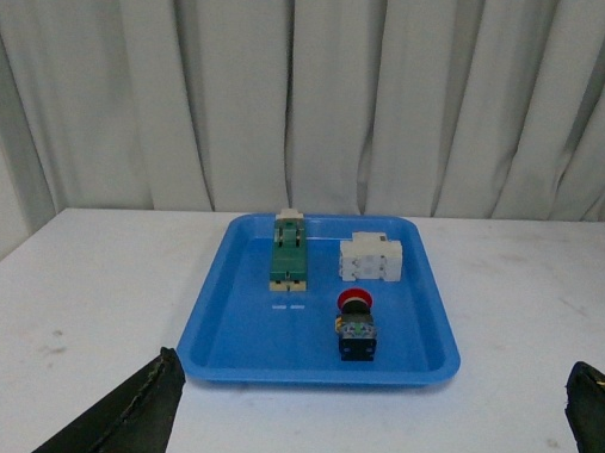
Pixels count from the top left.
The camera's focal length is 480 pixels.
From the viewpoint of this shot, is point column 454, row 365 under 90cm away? yes
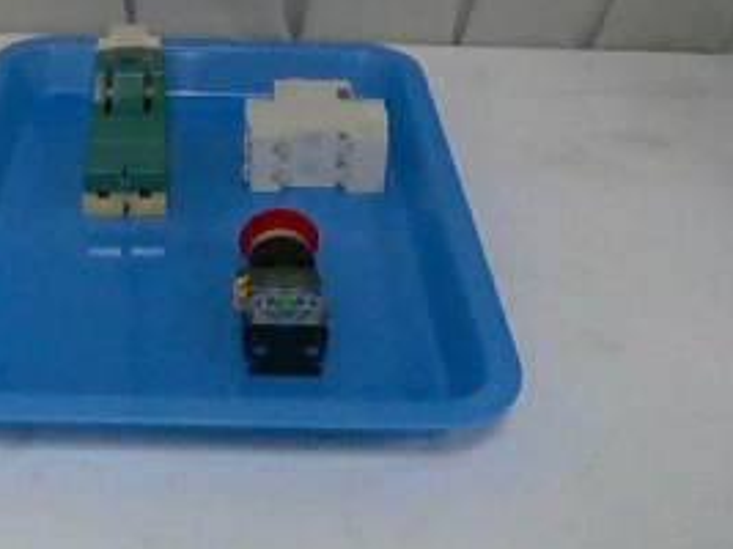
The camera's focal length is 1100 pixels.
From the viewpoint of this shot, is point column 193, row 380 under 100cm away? yes
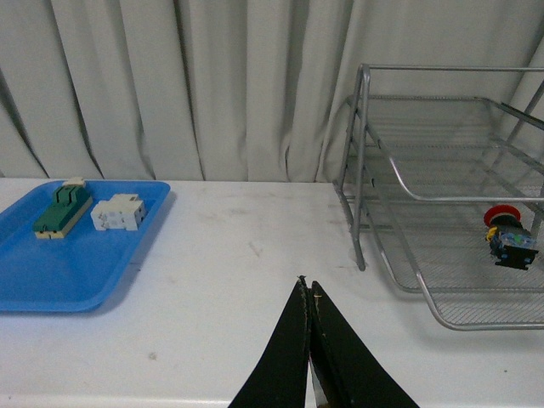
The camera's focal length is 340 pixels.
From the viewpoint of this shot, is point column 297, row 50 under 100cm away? yes
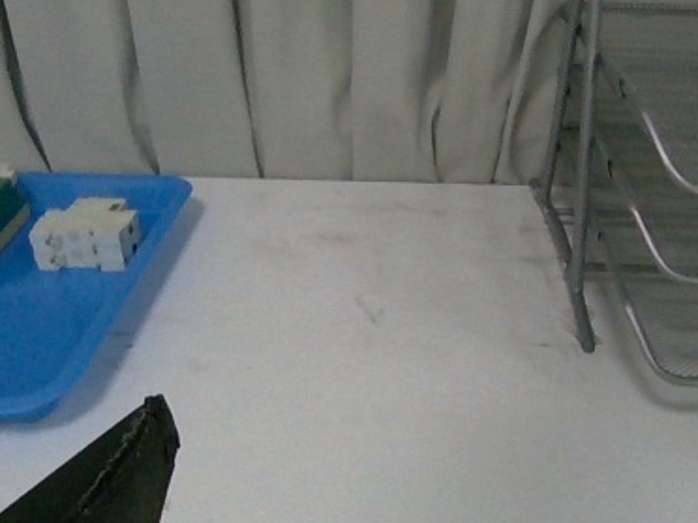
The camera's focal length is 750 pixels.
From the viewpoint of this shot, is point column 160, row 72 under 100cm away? yes
